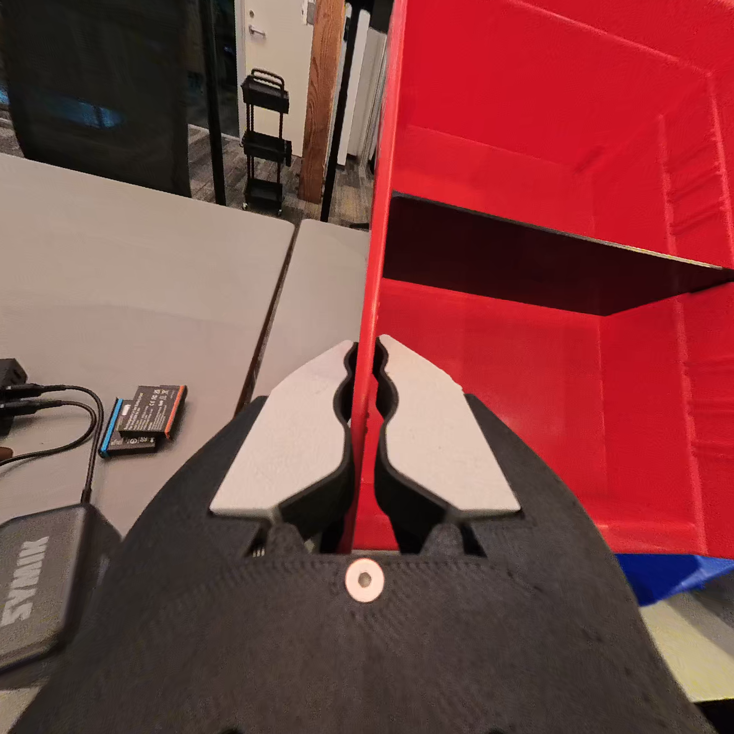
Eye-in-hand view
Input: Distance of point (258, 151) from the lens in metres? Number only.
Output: 1.987
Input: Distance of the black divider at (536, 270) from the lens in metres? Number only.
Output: 0.177
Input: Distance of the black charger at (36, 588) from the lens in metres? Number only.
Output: 0.158
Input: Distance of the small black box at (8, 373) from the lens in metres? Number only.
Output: 0.269
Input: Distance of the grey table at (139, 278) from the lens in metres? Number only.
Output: 0.425
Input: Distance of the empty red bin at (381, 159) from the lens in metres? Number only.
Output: 0.114
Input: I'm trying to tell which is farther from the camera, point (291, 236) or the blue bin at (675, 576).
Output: point (291, 236)
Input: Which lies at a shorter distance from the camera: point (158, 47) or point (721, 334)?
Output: point (721, 334)
